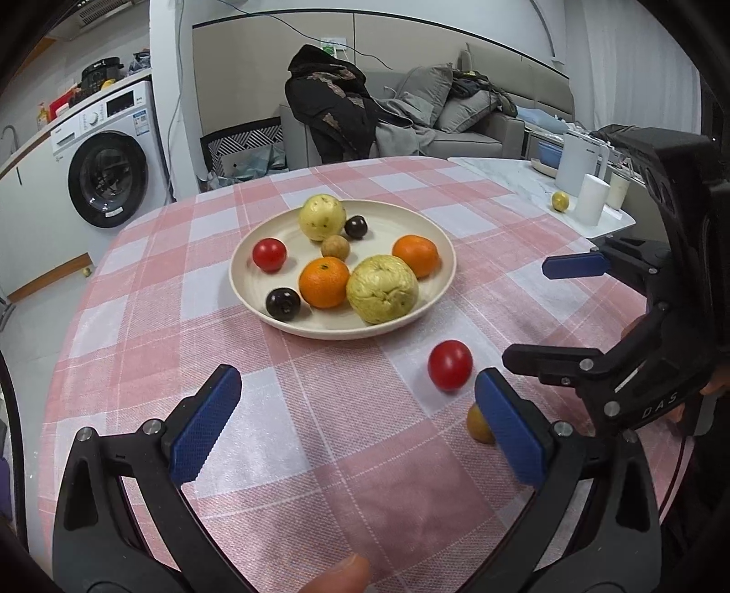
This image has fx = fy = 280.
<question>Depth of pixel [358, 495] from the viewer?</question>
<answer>Roughly 0.115 m.</answer>
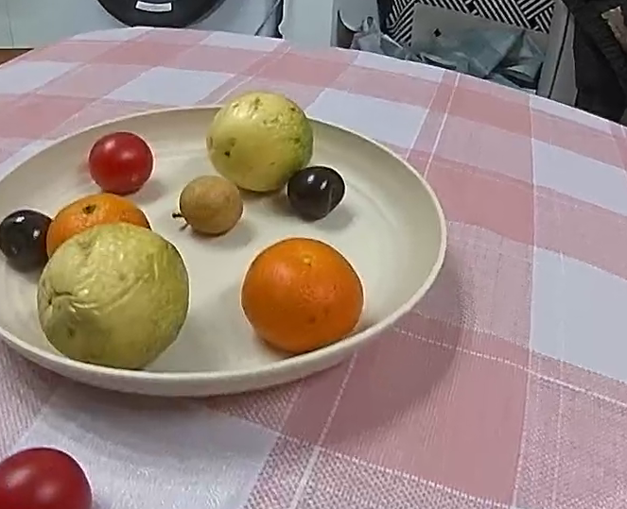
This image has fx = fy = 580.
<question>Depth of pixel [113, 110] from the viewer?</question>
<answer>Roughly 0.372 m.</answer>
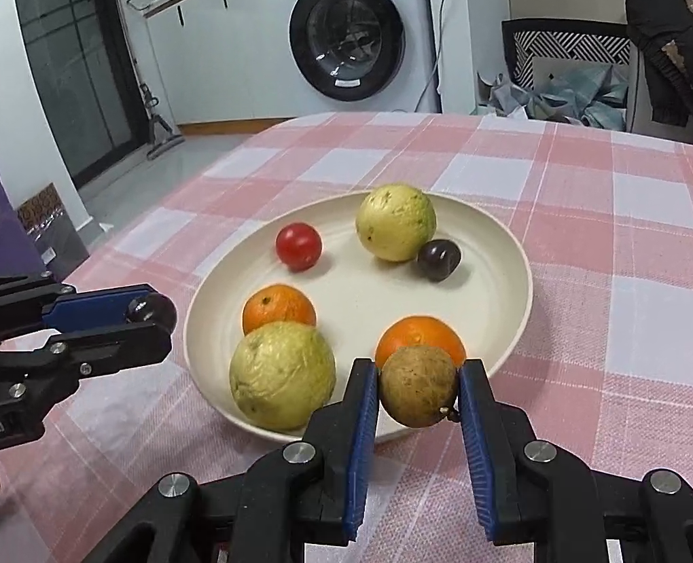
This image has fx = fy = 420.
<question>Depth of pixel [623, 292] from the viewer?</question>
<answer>Roughly 0.205 m.</answer>
